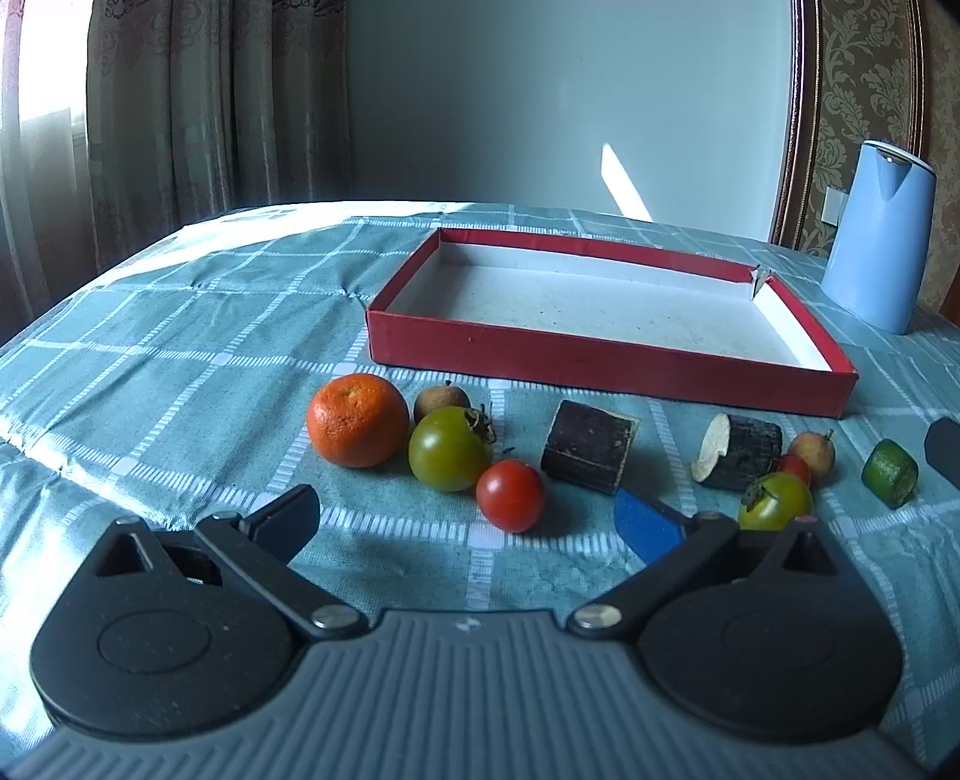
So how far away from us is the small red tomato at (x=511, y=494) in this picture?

approximately 15.5 centimeters

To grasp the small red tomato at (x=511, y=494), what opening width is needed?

approximately 2.6 centimeters

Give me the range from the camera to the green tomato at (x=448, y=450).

approximately 16.5 centimeters

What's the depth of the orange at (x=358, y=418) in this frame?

approximately 17.6 centimeters

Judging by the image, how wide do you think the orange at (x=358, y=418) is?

approximately 4.4 centimeters

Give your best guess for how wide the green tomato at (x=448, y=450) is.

approximately 3.2 centimeters

